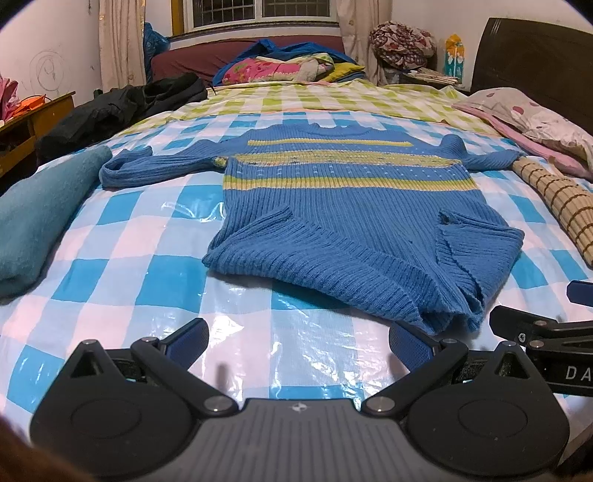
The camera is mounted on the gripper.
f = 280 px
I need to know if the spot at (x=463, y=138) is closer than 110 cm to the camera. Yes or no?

yes

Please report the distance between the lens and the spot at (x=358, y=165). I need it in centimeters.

33.5 cm

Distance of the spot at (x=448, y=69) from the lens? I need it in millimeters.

1461 mm

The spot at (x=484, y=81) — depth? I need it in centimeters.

105.4 cm

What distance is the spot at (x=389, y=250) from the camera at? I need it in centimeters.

22.2 cm

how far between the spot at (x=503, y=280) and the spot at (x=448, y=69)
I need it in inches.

82.8 in

